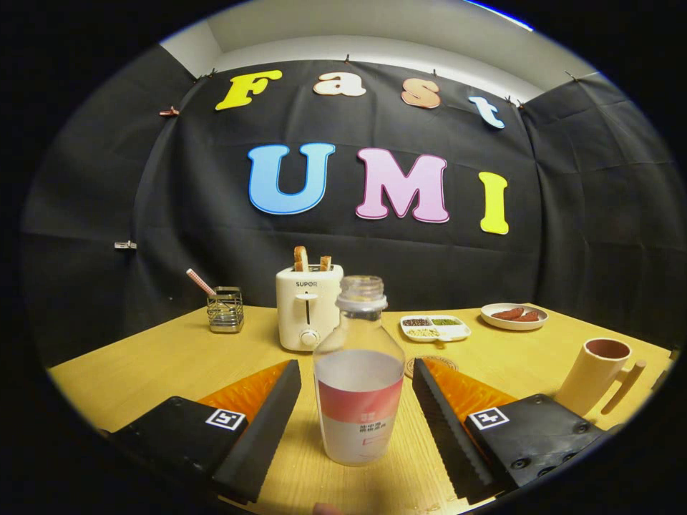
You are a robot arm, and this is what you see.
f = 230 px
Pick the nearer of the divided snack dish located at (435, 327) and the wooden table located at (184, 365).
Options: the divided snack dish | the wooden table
the wooden table
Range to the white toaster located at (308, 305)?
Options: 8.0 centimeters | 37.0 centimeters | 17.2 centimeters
37.0 centimeters
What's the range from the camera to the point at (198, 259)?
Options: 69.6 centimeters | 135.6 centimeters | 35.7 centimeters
69.6 centimeters
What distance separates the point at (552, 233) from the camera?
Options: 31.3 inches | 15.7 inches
31.3 inches
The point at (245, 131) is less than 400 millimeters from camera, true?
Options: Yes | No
No
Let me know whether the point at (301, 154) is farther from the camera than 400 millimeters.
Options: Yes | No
Yes
